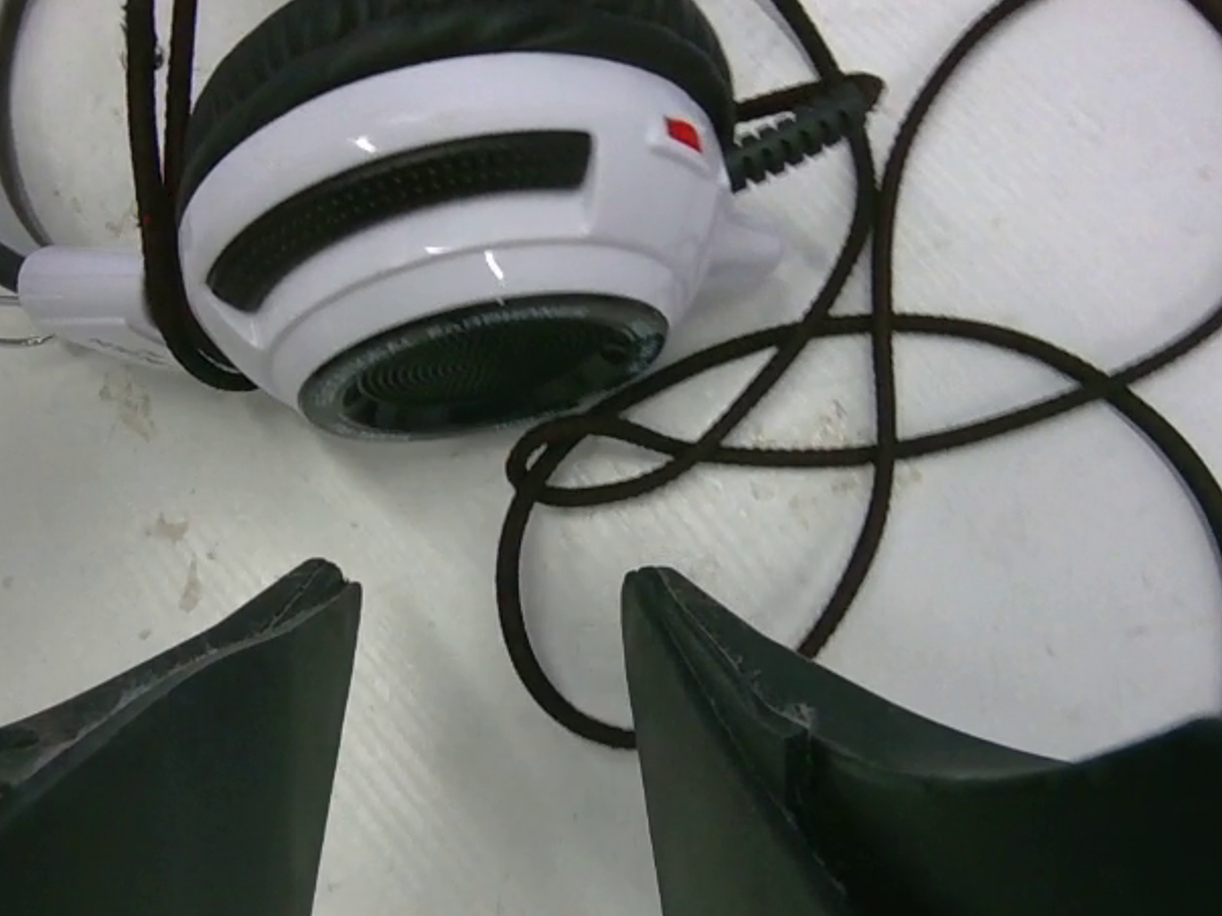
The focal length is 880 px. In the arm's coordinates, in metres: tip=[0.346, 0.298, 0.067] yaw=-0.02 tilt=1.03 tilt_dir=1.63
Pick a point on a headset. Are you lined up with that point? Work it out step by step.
Headset: pixel (463, 219)
Spot straight below the gripper: (516, 591)
Error right in the image ≈ 0.001 m
Error up in the image ≈ 0.049 m
Image right, in the arm's axes = (cos(yaw), sin(yaw)) = (cos(-0.02), sin(-0.02)) = (1.000, -0.020)
Image up, in the arm's axes = (-sin(yaw), cos(yaw)) = (0.020, 1.000)
Move = error right × image right + error up × image up = 0.001 × (1.000, -0.020) + 0.049 × (0.020, 1.000) = (0.002, 0.049) m
Goal = tip + move = (0.346, 0.298) + (0.002, 0.049) = (0.348, 0.347) m
Distance to move = √(0.002² + 0.049²) = 0.049 m
Lined up (within 0.02 m)? 0.049 ≥ 0.02, so no
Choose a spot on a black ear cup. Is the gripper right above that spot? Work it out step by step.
Black ear cup: pixel (339, 37)
Spot straight below the gripper: (516, 591)
Error right in the image ≈ -0.014 m
Error up in the image ≈ 0.073 m
Image right, in the arm's axes = (cos(yaw), sin(yaw)) = (cos(-0.02), sin(-0.02)) = (1.000, -0.020)
Image up, in the arm's axes = (-sin(yaw), cos(yaw)) = (0.020, 1.000)
Move = error right × image right + error up × image up = -0.014 × (1.000, -0.020) + 0.073 × (0.020, 1.000) = (-0.013, 0.073) m
Goal = tip + move = (0.346, 0.298) + (-0.013, 0.073) = (0.333, 0.371) m
Distance to move = √((-0.013)² + 0.073²) = 0.074 m
Lined up (within 0.02 m)? 0.074 ≥ 0.02, so no
